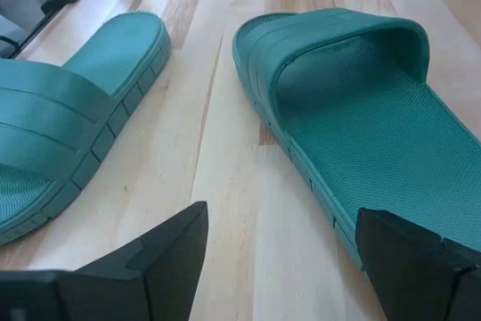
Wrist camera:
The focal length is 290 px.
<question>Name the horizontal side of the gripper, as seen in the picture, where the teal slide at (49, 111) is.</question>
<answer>left</answer>
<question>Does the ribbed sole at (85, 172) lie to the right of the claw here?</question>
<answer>no</answer>
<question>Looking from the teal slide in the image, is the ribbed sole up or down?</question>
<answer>down</answer>
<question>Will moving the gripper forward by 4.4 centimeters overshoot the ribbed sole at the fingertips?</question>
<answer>no</answer>
